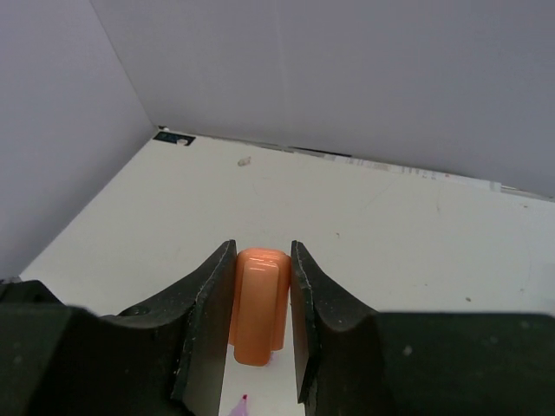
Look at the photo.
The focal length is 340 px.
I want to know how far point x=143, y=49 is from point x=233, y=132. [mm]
246

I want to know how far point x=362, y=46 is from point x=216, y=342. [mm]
537

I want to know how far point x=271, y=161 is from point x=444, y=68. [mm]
345

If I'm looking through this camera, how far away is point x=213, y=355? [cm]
9.2

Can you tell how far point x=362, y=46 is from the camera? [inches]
20.5

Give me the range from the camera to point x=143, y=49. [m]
0.689

